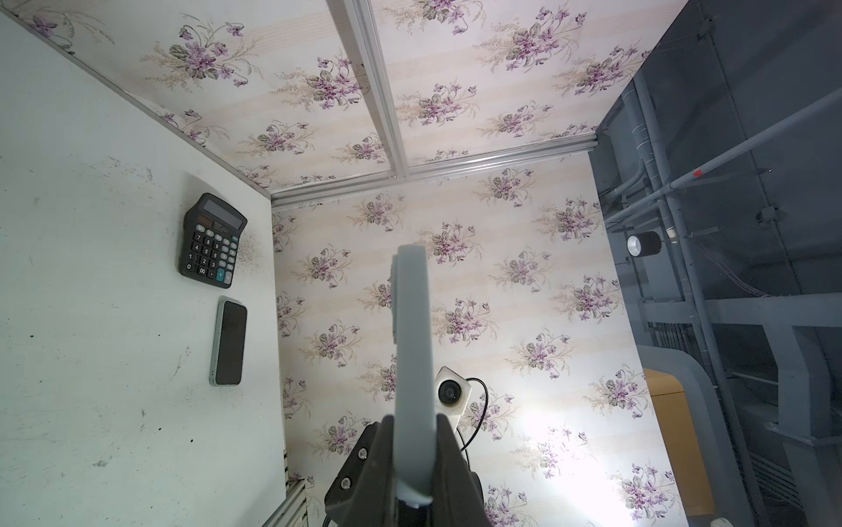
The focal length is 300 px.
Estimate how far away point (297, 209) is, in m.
0.909
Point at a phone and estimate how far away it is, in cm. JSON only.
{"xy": [229, 339], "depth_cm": 57.7}
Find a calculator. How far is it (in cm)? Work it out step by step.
Position in the image: (214, 222)
Opposite edges: (201, 281), (220, 198)
Size in the image = √((220 − 201)² + (281 − 198)²) = 85 px
True size ≈ 14.9 cm
Distance = focal length × true size / size in the image = 300 × 14.9 / 85 = 52.6 cm
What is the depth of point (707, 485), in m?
1.878
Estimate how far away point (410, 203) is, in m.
0.889
